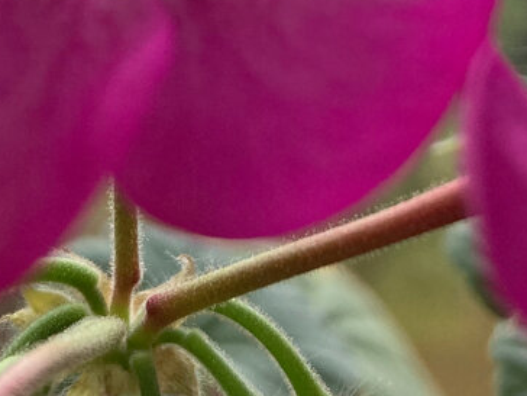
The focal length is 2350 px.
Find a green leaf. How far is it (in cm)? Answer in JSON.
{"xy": [320, 338], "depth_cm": 17.3}
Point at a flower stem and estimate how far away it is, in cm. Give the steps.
Location: (310, 254)
Opposite edges: (144, 312), (462, 198)
Size in the image = √((462 - 144)² + (312 - 198)²) = 338 px
True size ≈ 1.8 cm
Depth = focal length × true size / size in the image = 2350 × 1.8 / 338 = 12.5 cm
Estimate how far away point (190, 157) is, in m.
0.106
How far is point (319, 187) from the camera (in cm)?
10.4
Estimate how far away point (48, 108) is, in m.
0.105
